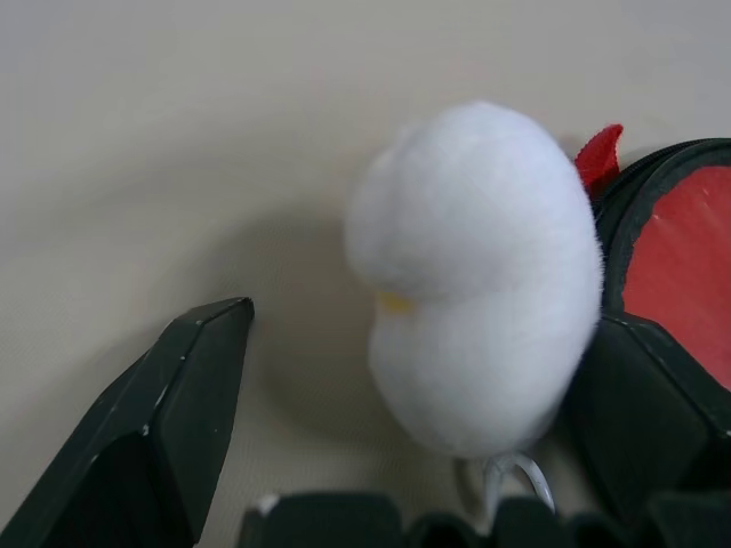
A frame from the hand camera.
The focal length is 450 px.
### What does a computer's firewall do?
It monitors network traffic and blocks connections that aren't allowed.

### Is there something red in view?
Yes, there is a red object with a black edge on the right.

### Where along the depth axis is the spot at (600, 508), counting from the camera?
The depth is 0.086 m.

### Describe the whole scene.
A fuzzy white plush object with a yellow patch and a metal ring lies on a plain beige surface. Dark gripper fingers reach in from the left and right. On the right is part of a rounded red object with a black edge and a small red tab.

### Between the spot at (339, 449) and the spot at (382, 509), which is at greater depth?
The farther one is the spot at (339, 449).

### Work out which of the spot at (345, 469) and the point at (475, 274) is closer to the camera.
the point at (475, 274)

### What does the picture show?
A fluffy white toy with a small yellow patch sits on a pale surface between the dark jaws of a gripper.

